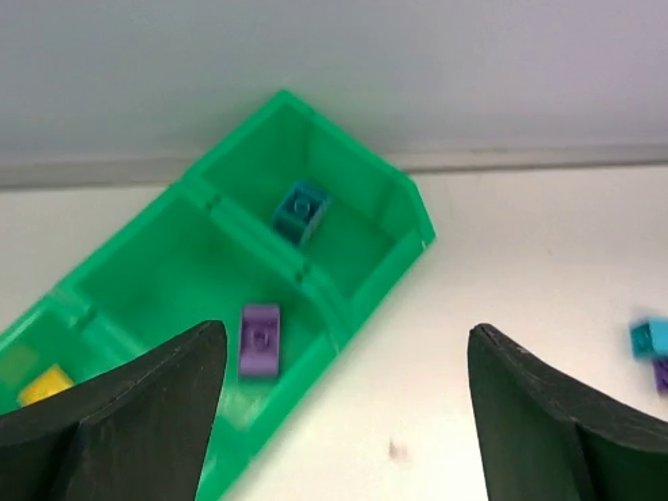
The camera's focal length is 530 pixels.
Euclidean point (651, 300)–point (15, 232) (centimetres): 58
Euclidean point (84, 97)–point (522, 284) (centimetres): 41
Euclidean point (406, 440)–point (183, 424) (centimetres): 34
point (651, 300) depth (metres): 0.49
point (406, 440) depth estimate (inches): 17
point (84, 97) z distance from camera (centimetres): 44
